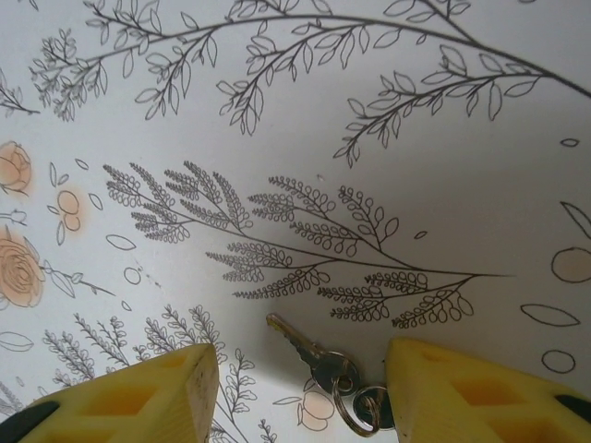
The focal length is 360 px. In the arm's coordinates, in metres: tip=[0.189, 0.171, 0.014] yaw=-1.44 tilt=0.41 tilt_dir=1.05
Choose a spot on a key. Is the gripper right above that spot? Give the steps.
Key: pixel (329, 365)
Spot straight below the gripper: (309, 346)
Gap right in the image: about 0.005 m
Gap up in the image: about -0.005 m
Image right, in the arm's axes = (cos(yaw), sin(yaw)) = (cos(-1.44), sin(-1.44)) = (0.130, -0.991)
Image up, in the arm's axes = (-sin(yaw), cos(yaw)) = (0.991, 0.130)
Move = gap right * image right + gap up * image up = 0.005 * (0.130, -0.991) + (-0.005) * (0.991, 0.130) = (-0.004, -0.006) m
New position = tip + move = (0.189, 0.171) + (-0.004, -0.006) = (0.185, 0.165) m
Length of the move = sqrt((-0.004)^2 + (-0.006)^2) = 0.007 m
Lined up (within 0.02 m)? 0.007 < 0.02, so yes
